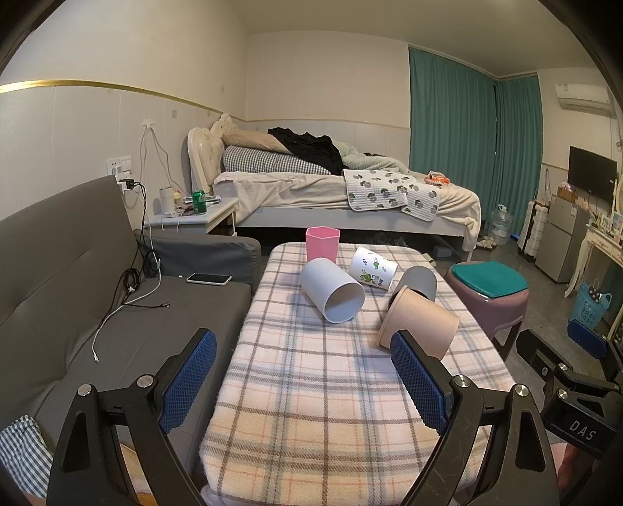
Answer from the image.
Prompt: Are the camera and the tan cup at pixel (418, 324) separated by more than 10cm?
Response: yes

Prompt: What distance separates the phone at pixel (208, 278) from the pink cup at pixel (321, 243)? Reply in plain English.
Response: Straight-line distance, the phone at pixel (208, 278) to the pink cup at pixel (321, 243): 56.2cm.

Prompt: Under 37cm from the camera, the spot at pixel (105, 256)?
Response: no

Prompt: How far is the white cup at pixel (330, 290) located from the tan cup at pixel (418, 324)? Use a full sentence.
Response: In the real scene, the white cup at pixel (330, 290) and the tan cup at pixel (418, 324) are separated by 12.7cm, point to point.

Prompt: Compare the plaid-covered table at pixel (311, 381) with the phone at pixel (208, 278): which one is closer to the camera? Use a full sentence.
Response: Depth-wise, of the plaid-covered table at pixel (311, 381) and the phone at pixel (208, 278), the nearer is the plaid-covered table.

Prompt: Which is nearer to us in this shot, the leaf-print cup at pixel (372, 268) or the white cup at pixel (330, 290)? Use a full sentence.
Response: Between the white cup at pixel (330, 290) and the leaf-print cup at pixel (372, 268), the nearer to the camera turns out to be the white cup.

